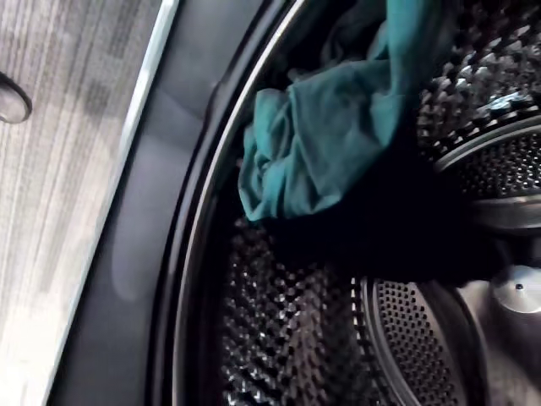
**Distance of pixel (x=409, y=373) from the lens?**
472 mm

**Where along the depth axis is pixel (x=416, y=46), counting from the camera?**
94 mm

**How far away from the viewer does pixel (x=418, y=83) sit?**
102 mm

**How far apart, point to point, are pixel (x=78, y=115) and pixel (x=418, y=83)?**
475 mm

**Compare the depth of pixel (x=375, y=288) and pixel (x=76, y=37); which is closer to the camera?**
pixel (x=76, y=37)

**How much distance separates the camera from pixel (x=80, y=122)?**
396 mm

